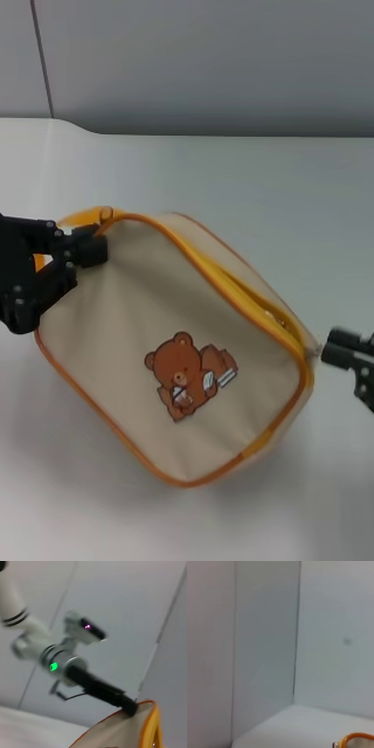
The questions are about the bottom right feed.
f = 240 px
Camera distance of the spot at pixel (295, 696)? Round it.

Estimated at 99 centimetres.

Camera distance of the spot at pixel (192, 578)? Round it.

Estimated at 49 centimetres.

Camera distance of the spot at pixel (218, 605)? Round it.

Estimated at 56 centimetres.

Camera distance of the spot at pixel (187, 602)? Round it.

Estimated at 49 centimetres.

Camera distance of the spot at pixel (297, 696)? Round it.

Estimated at 99 centimetres.

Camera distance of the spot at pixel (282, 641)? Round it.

Estimated at 84 centimetres.

